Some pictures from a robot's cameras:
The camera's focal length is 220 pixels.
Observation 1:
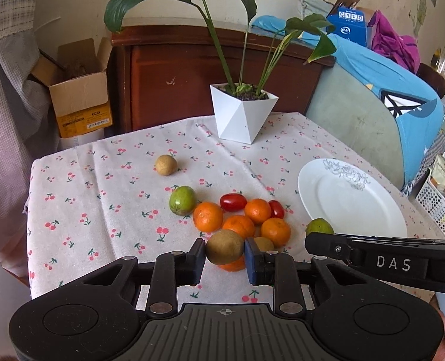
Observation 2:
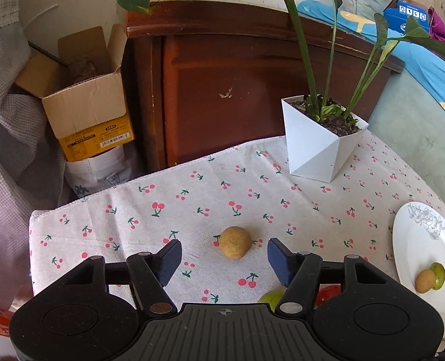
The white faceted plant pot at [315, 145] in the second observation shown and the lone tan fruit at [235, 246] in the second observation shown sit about five inches from each other.
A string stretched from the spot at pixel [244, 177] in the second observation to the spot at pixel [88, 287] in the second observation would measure eight inches.
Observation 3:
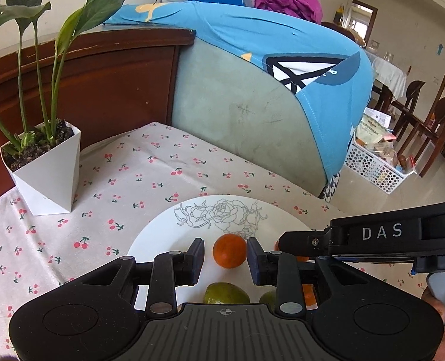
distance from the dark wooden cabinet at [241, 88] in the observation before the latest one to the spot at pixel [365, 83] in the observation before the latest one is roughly six inches
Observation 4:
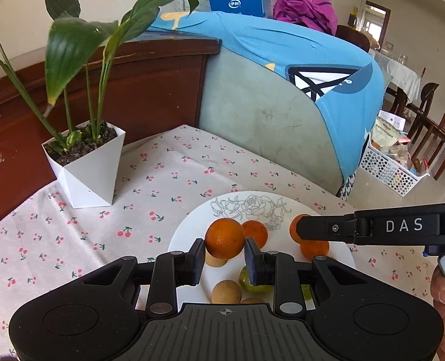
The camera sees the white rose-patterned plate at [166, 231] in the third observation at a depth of eight inches.
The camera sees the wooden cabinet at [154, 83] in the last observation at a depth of thirteen inches.
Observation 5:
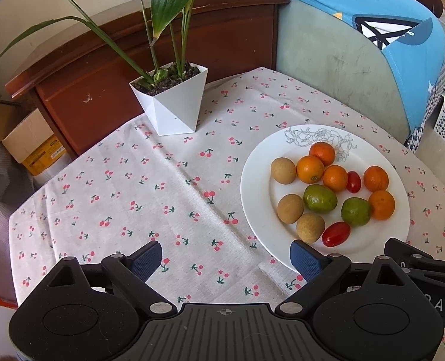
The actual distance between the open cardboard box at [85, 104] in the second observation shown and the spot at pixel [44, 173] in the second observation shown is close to five inches.
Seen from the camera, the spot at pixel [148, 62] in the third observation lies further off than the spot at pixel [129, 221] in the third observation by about three inches.
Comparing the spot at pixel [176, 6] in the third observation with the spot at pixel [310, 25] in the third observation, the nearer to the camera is the spot at pixel [310, 25] in the third observation.
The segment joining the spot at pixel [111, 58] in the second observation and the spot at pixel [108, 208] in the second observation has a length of fourteen inches.
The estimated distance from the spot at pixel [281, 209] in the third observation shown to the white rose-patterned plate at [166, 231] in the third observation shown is five inches.
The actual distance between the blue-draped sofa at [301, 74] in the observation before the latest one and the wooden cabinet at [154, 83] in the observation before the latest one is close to nine inches.
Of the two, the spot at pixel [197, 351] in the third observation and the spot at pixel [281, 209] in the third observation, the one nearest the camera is the spot at pixel [197, 351] in the third observation.
